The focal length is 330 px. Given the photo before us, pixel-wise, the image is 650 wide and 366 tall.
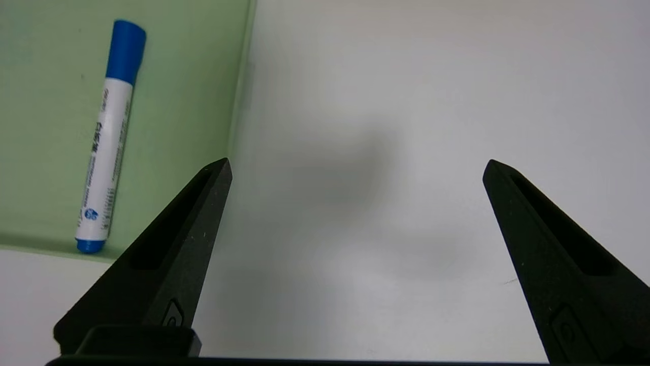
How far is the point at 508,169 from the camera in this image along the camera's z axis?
0.114 metres

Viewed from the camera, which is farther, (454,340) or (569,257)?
(454,340)

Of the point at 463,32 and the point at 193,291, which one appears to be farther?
the point at 463,32

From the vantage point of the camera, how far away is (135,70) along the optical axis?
0.216m

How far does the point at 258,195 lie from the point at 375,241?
8.4 centimetres

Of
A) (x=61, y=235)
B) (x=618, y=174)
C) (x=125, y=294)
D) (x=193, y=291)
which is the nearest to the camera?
(x=125, y=294)

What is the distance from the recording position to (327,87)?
23.3 centimetres

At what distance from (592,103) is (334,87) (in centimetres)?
19.2

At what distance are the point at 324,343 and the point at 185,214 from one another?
0.155 m

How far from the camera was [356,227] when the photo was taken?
223mm

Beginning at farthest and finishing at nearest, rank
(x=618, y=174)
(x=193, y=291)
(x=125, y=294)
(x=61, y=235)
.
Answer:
1. (x=618, y=174)
2. (x=61, y=235)
3. (x=193, y=291)
4. (x=125, y=294)

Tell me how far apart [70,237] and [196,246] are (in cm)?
17.5

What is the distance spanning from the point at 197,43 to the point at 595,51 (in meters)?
0.294

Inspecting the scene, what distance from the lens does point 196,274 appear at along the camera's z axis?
93 millimetres

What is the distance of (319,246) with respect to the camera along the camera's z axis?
0.723ft

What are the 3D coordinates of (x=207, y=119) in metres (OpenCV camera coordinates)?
(-0.081, -0.046, 0.223)

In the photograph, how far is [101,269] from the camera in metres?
0.212

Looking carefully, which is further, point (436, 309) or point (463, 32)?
point (463, 32)

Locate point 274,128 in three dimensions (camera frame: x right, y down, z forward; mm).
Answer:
(-36, -40, 227)

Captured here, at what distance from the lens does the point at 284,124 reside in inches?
8.97

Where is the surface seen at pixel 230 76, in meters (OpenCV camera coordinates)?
(-0.067, -0.076, 0.227)

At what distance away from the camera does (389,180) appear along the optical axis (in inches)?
8.97

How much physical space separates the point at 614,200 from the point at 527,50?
0.410ft
